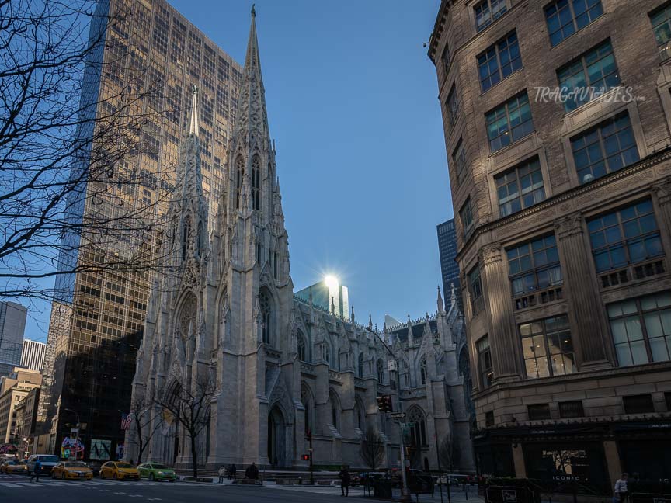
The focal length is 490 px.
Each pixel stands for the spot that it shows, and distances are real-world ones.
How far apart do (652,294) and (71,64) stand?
2012cm

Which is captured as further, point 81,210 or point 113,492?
point 113,492

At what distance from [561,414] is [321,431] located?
106 ft

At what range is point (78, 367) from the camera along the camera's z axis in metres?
67.9

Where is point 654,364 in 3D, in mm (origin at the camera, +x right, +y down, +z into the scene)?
(11522, 4086, 17978)

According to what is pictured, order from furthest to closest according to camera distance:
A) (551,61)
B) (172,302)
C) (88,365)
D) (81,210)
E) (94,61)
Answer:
(88,365), (172,302), (551,61), (81,210), (94,61)

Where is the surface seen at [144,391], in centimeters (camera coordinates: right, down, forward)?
(-2104, 1546, 5411)

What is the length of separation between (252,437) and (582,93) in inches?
1362

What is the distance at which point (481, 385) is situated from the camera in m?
25.0

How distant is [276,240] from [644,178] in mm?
38728

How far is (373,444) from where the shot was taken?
52.7 meters

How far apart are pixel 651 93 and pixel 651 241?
6.12 m

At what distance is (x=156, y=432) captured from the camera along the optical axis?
5036 cm

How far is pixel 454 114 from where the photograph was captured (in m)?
30.7

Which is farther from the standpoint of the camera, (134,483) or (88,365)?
(88,365)

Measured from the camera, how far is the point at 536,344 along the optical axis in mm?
21693

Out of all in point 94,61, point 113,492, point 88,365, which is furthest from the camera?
point 88,365

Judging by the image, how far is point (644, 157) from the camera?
64.2 ft

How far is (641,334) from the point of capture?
741 inches

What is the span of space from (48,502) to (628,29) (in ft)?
92.1

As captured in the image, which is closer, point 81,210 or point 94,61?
point 94,61

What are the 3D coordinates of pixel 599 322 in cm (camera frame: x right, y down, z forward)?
(1045, 282, 1968)

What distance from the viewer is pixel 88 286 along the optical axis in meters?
69.2
